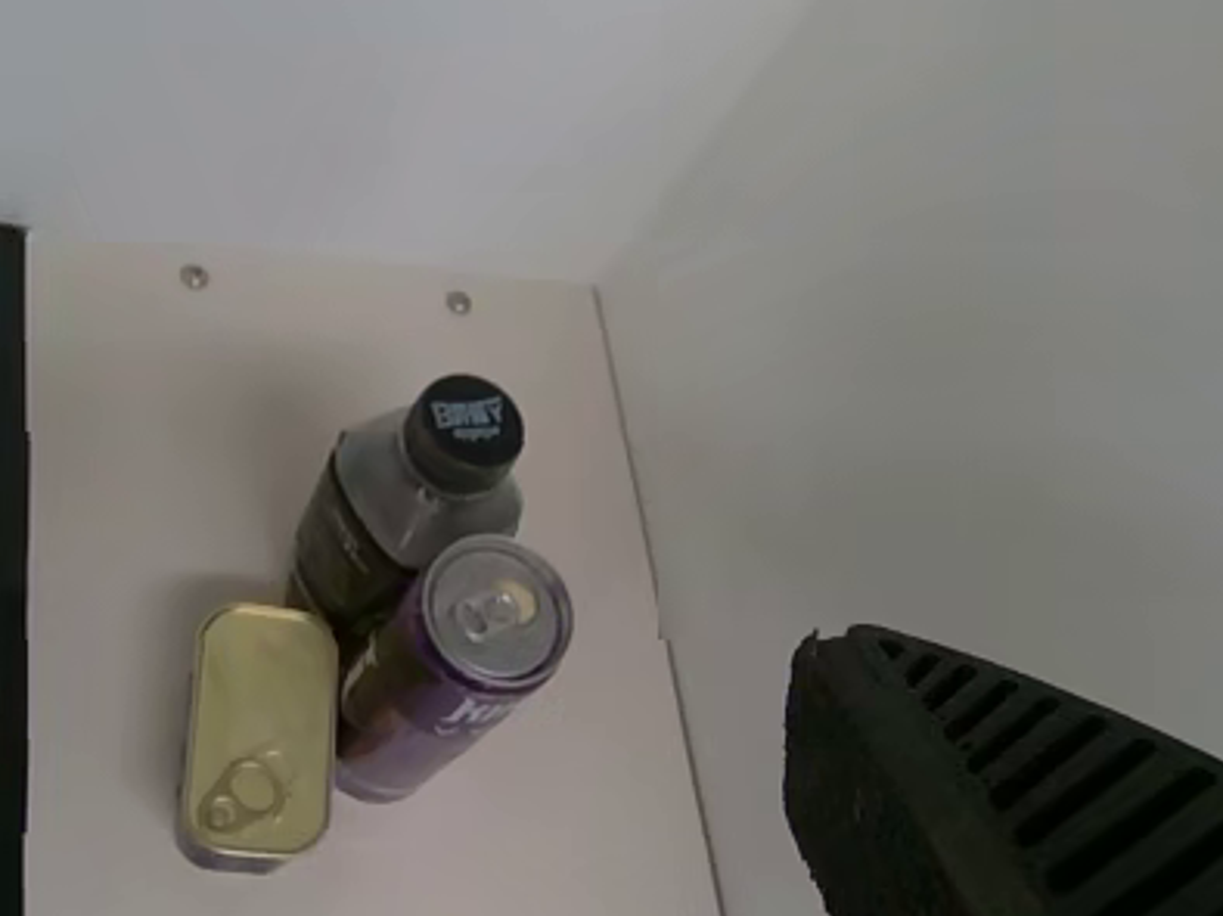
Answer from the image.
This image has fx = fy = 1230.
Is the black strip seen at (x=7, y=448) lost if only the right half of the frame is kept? Yes.
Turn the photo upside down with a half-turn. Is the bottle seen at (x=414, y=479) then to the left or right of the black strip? Left.
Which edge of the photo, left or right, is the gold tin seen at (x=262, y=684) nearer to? Left.
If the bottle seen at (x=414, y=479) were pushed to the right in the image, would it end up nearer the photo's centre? Yes.
